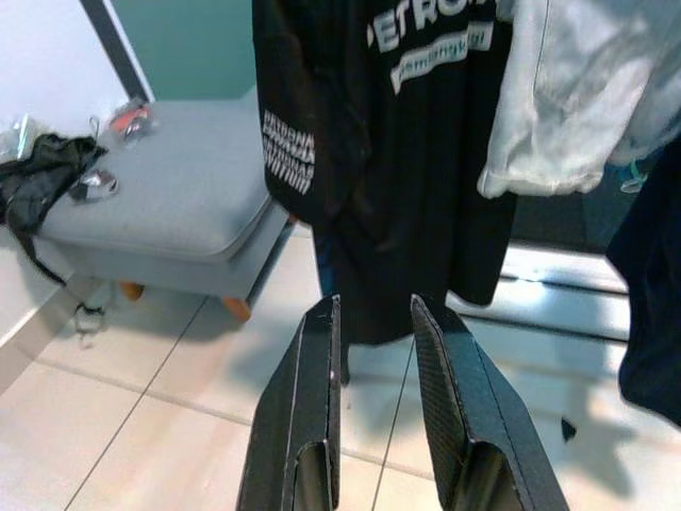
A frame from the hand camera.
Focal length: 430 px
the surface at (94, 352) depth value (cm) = 109.3
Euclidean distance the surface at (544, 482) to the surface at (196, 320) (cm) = 114.7
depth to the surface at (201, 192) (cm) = 88.5
